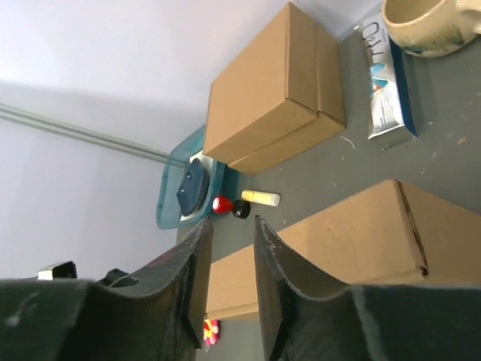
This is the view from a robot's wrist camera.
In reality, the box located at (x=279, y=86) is 12 in wide.
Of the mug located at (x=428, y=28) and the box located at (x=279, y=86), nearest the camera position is the mug.
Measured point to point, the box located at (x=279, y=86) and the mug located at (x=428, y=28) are 7 in apart.
